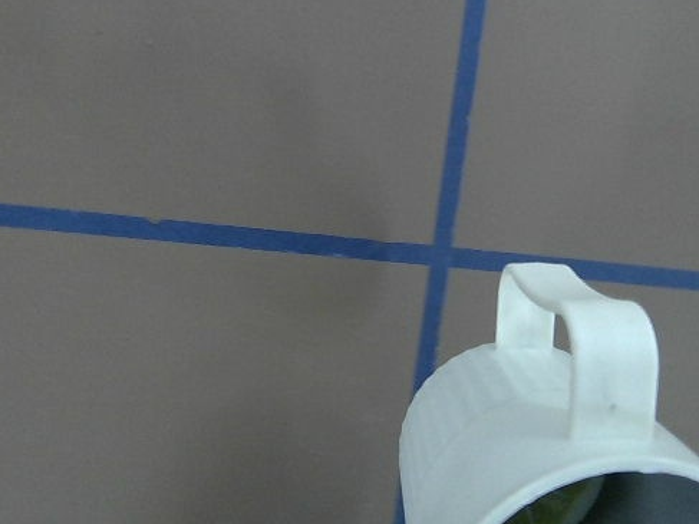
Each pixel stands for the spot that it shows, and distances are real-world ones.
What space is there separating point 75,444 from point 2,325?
0.204 ft

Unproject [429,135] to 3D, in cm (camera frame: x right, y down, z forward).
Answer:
(3.8, -6.0, 31.3)

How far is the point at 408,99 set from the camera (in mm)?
310

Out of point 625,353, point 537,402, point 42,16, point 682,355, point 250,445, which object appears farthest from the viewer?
point 682,355

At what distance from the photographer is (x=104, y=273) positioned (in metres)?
0.301

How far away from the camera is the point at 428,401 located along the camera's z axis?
8.00 inches

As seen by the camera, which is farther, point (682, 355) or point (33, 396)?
point (682, 355)

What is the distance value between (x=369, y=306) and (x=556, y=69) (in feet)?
0.478

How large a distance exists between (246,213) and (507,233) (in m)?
0.126

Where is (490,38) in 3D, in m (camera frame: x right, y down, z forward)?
(0.066, -0.106, 0.312)

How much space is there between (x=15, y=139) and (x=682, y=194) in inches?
12.43

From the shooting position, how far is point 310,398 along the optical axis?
320 mm

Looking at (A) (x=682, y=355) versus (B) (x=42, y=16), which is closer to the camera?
(B) (x=42, y=16)

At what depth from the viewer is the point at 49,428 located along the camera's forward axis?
306 mm

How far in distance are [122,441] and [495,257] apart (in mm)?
195

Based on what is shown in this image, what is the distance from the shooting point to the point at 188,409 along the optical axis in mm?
313

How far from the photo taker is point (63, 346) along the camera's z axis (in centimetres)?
30.3

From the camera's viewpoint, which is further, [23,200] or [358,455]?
[358,455]

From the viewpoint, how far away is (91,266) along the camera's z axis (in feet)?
0.986

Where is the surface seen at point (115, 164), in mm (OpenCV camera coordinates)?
(-102, -43, 297)

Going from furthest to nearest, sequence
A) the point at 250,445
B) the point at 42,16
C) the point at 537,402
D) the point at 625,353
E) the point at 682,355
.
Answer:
1. the point at 682,355
2. the point at 250,445
3. the point at 42,16
4. the point at 537,402
5. the point at 625,353

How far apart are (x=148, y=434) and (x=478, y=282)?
0.170 metres

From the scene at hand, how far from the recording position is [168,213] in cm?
30.2
